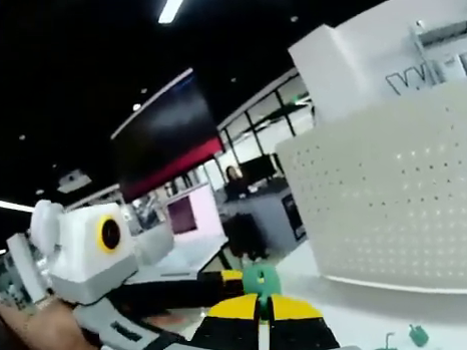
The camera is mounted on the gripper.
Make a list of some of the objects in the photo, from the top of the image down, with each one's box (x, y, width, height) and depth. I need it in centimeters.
1. large black television: [111, 70, 111, 132]; 69.1 cm
2. black computer monitor: [241, 154, 36, 31]; 312.6 cm

